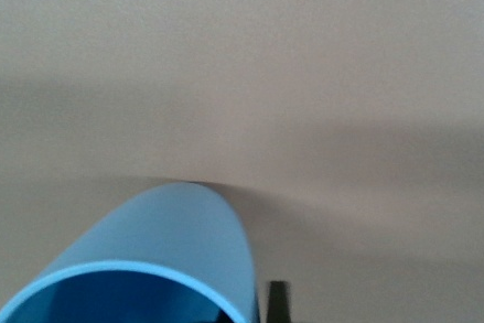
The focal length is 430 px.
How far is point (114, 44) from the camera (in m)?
0.200
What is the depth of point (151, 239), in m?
0.132
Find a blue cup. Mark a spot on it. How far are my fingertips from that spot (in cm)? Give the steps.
Where the fingertips would meet: pixel (261, 308), depth ≈ 16.4 cm
Blue cup: pixel (165, 264), depth ≈ 11.9 cm
Forward = object depth - fingertip depth = 11.9 - 16.4 = -4.5 cm
Right of the fingertips ≈ -2.4 cm
Down from the fingertips ≈ -2.9 cm
Total distance = √(forward² + right² + down²) = √((-4.5)² + (-2.4)² + (-2.9)²) = 5.9 cm
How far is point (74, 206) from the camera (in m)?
0.223
